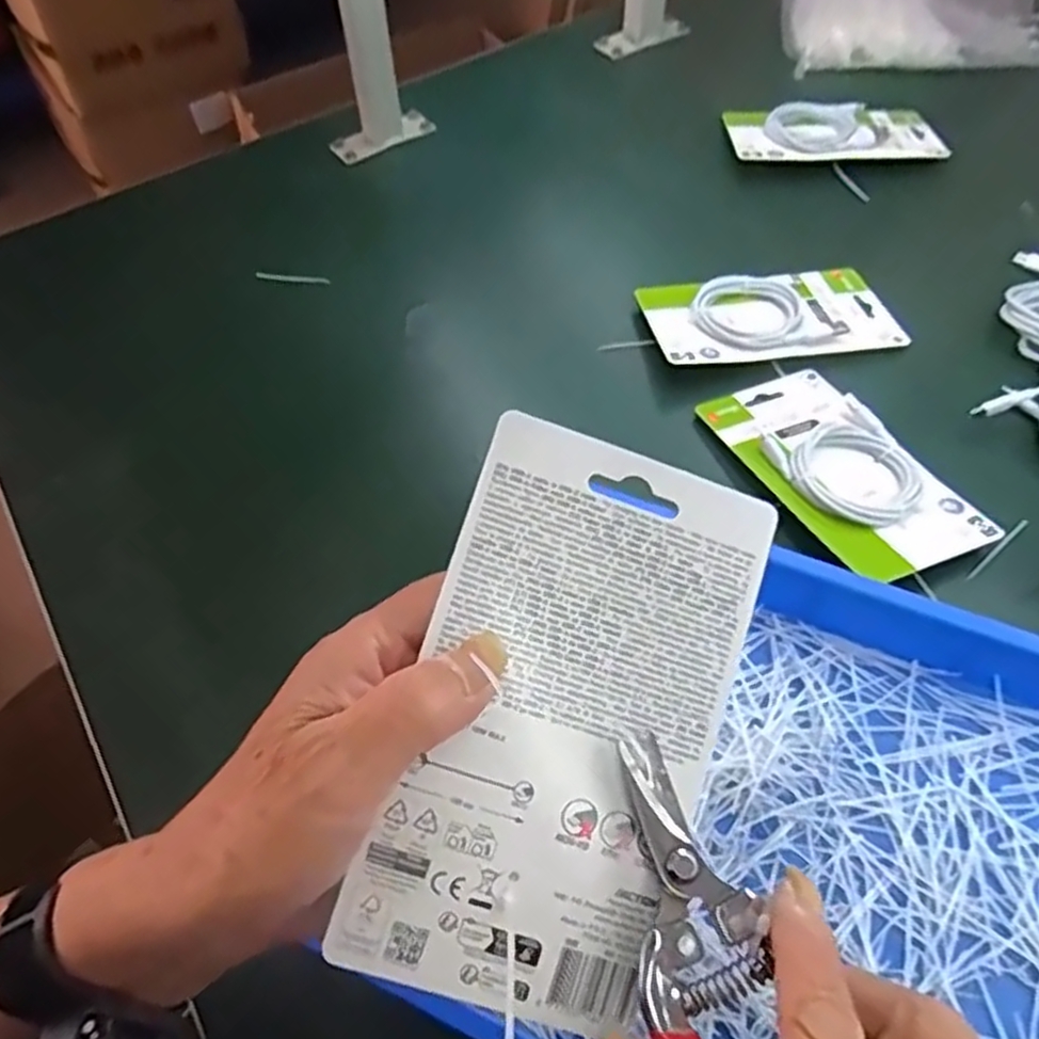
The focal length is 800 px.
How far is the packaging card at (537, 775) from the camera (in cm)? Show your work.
Endpoints: (649, 459), (468, 1003)
Actual span ≈ 18.2 cm
Apparent span = √((649 - 468)² + (1003 - 459)²) = 573 px
Depth = focal length × actual span / apparent span = 800 × 18.2 / 573 = 25.4 cm
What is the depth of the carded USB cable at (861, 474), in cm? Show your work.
Endpoints: (697, 407), (1001, 536)
Actual span ≈ 20.9 cm
Apparent span = √((1001 - 697)² + (536 - 407)²) = 330 px
Depth = focal length × actual span / apparent span = 800 × 20.9 / 330 = 50.7 cm
